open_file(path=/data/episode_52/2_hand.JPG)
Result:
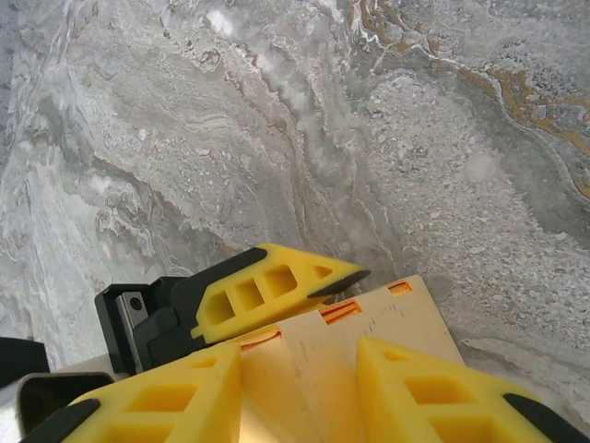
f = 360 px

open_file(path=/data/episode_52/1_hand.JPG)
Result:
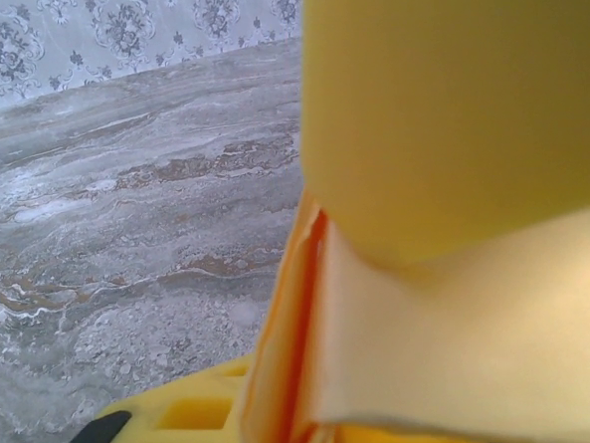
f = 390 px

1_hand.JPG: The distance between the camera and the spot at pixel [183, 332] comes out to 0.151 metres.
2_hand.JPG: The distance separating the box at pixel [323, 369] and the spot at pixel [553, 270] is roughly 0.102 metres.
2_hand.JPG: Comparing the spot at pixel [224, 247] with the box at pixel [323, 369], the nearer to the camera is the box at pixel [323, 369].
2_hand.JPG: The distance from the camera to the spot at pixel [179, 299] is 0.134 metres.
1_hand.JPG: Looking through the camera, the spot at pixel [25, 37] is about 0.360 metres away.
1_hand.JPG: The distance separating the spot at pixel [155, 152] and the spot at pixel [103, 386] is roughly 0.171 metres.
